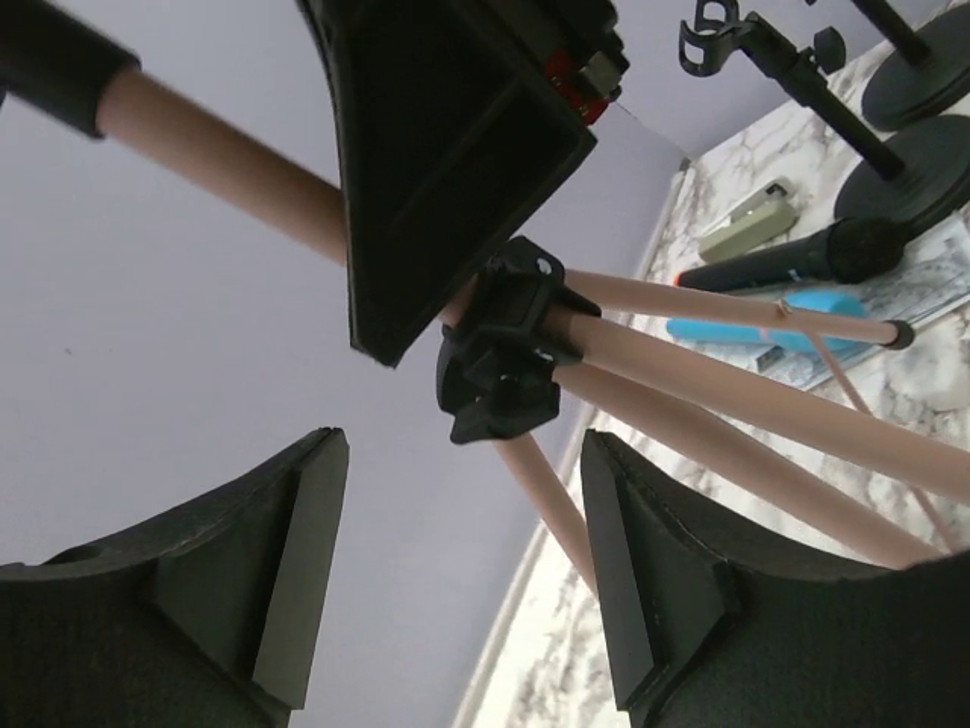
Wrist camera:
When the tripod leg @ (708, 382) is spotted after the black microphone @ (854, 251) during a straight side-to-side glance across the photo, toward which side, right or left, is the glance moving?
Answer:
left
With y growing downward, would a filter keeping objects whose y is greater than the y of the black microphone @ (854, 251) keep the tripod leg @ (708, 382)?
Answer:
yes
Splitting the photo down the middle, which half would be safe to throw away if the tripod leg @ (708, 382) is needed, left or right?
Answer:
left
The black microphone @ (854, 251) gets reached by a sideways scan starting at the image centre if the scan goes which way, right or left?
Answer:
right
